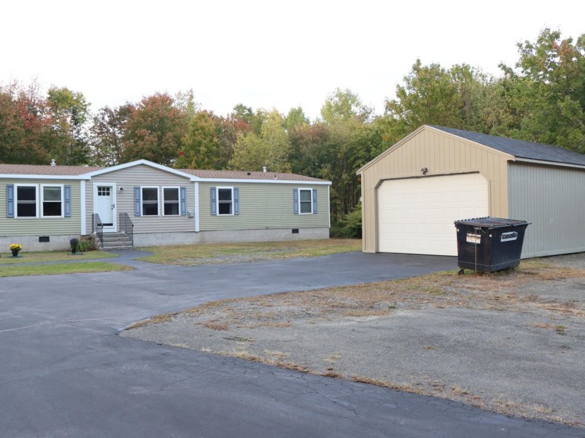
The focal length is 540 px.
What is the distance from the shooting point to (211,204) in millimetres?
25162

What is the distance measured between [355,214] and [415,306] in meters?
20.9

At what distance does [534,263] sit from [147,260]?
11.4 metres

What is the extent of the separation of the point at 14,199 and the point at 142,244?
5.33 metres

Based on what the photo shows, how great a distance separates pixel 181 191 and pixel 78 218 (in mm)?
4638

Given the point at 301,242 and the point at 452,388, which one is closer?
the point at 452,388

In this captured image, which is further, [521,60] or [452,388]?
[521,60]

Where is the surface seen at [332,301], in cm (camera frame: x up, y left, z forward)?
(-138, -67, 906)

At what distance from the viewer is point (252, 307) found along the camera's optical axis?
27.7 feet

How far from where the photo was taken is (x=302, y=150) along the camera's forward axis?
38.1 metres

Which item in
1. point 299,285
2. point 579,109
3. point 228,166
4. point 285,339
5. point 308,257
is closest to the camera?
point 285,339

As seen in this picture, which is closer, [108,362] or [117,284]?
[108,362]

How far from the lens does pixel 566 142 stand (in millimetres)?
23907

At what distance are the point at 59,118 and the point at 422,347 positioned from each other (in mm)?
37477

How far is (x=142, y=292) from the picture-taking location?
10250mm

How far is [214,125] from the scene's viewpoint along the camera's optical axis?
4261 cm

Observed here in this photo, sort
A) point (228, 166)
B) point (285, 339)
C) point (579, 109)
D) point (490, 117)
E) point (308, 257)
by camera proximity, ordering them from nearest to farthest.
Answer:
point (285, 339), point (308, 257), point (579, 109), point (490, 117), point (228, 166)

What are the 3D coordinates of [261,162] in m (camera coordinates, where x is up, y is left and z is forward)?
(3.91, 2.11, 37.15)

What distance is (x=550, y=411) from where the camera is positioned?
13.2 ft

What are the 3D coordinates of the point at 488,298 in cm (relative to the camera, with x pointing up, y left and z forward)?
(-136, -335, 932)

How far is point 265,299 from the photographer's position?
9210 mm

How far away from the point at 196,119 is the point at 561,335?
34.5 metres

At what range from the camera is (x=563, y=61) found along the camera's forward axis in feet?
78.3
